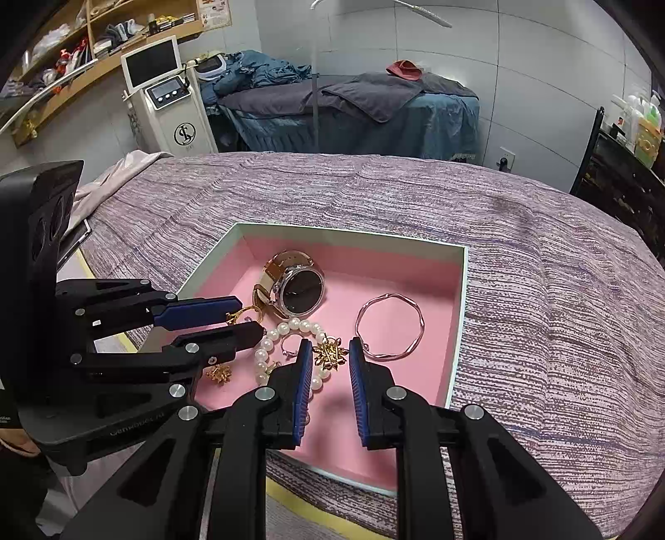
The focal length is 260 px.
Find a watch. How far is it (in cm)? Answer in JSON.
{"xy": [291, 287], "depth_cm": 18.3}
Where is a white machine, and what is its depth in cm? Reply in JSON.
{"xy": [167, 113], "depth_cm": 92.3}
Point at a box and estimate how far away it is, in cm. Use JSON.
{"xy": [363, 267], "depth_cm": 20.1}
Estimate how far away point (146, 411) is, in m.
0.066
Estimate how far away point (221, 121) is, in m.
1.409
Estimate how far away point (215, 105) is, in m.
1.375
